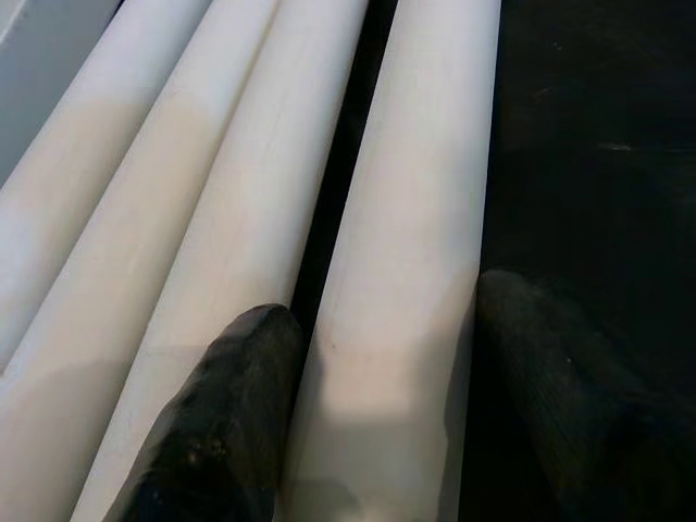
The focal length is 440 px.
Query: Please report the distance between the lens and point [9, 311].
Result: Roughly 10.8cm.
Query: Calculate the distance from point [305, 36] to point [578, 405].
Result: approx 13.3cm
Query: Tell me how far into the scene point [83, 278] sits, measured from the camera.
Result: That's 11.5cm.
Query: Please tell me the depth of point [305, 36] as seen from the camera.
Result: Approximately 14.5cm.
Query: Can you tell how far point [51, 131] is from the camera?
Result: I'd say 14.0cm.
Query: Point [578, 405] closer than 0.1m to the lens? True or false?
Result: true
